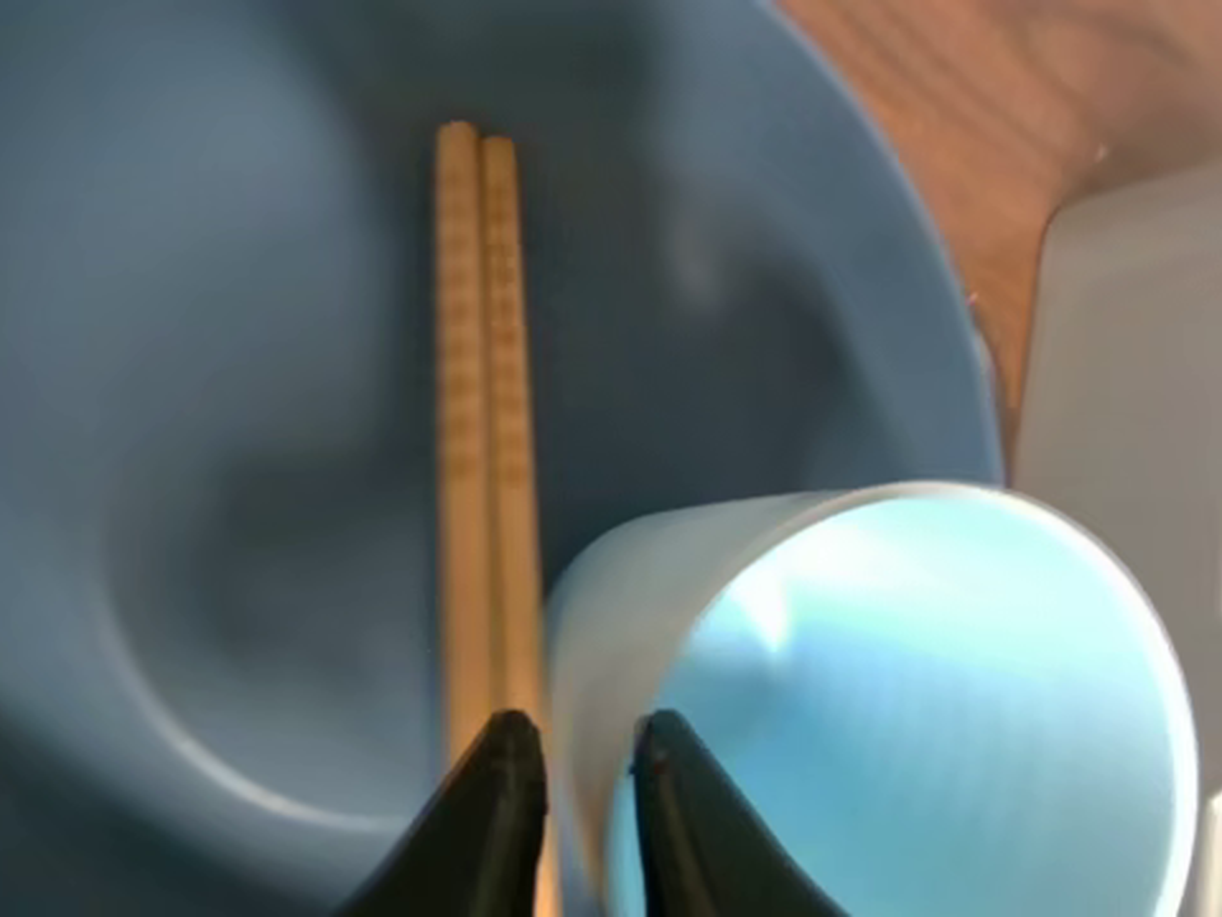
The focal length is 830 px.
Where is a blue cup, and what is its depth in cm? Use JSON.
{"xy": [897, 638], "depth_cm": 14.1}
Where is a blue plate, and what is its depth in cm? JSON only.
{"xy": [95, 215], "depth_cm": 12.7}
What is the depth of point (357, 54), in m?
0.140
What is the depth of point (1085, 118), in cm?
27.3
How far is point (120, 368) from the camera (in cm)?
13.6
